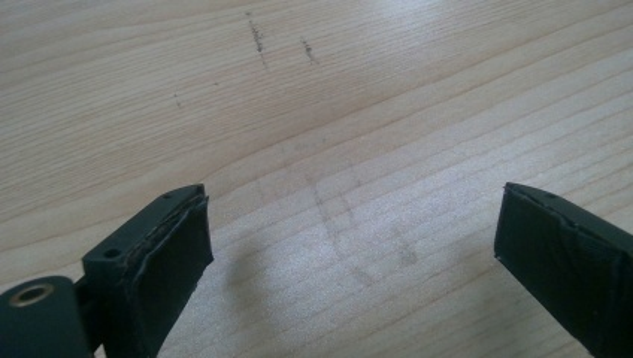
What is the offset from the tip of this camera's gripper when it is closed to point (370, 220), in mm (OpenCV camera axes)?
(9, 7, 1)

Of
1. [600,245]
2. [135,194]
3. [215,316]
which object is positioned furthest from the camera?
[135,194]

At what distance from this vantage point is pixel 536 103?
12.8cm

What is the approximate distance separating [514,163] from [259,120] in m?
0.10

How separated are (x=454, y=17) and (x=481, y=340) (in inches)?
5.41

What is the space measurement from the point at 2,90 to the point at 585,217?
23.5 cm

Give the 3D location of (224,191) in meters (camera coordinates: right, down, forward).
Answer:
(-0.035, 0.005, 0.124)

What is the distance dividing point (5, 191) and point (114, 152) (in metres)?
0.05

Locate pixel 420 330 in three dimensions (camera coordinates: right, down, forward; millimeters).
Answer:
(32, 46, 98)

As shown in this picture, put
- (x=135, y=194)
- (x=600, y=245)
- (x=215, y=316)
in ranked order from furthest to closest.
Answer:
1. (x=135, y=194)
2. (x=215, y=316)
3. (x=600, y=245)

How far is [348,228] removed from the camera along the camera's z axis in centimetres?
11.4

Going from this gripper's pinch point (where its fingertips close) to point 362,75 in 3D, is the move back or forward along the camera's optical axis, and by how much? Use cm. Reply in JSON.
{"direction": "forward", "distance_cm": 2.8}

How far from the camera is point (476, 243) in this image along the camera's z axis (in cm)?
10.8

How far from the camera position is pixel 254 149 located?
131 millimetres

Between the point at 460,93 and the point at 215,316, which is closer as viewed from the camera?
the point at 215,316

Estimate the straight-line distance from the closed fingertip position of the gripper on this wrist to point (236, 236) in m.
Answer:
0.04

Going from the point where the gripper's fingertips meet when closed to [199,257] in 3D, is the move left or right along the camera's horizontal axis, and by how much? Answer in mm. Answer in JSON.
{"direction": "left", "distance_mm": 41}

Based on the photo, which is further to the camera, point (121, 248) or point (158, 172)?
point (158, 172)

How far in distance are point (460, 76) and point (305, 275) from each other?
10.4 centimetres

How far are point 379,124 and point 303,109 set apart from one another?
0.03m

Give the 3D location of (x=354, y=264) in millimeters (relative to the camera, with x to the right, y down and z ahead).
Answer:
(13, 29, 108)

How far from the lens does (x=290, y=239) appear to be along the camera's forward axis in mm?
114

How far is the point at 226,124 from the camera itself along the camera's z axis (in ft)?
0.45

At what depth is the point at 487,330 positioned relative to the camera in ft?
0.32

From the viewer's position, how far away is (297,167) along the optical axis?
0.412 feet

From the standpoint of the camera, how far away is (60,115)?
5.82 inches

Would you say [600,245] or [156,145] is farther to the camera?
[156,145]
